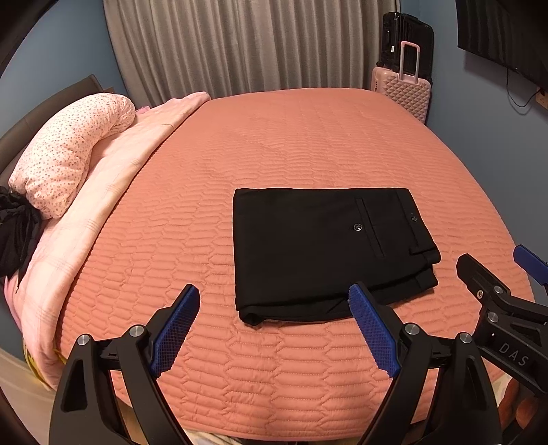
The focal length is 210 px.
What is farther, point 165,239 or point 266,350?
point 165,239

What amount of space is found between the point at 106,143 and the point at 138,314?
3.057 ft

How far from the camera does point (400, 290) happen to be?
0.276 meters

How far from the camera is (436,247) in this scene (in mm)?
284

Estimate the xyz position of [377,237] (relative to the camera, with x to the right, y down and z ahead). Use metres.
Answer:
(0.173, 0.010, 0.333)

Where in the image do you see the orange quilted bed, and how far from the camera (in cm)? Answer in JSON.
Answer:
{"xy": [274, 147], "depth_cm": 58.7}

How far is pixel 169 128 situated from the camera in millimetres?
789

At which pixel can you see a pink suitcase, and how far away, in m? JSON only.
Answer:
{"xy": [404, 89], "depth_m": 0.998}

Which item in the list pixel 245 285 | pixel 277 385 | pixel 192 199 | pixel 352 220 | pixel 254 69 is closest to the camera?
pixel 277 385

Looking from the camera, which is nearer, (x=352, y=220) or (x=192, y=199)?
(x=352, y=220)

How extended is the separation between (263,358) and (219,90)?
181.0 centimetres

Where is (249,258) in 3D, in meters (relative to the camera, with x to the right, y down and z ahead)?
(-0.041, 0.043, 0.339)

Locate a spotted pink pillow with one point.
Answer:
[69, 154]

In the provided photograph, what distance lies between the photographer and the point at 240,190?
1.474ft

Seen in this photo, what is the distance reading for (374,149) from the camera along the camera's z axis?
0.546 metres

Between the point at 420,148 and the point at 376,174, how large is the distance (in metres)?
0.288

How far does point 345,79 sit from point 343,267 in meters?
1.634

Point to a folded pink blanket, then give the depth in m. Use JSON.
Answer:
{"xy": [113, 191], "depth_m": 0.518}

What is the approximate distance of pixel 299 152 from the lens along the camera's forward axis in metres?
0.556

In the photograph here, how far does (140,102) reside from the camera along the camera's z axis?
4.743 ft

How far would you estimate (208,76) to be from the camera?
4.303ft
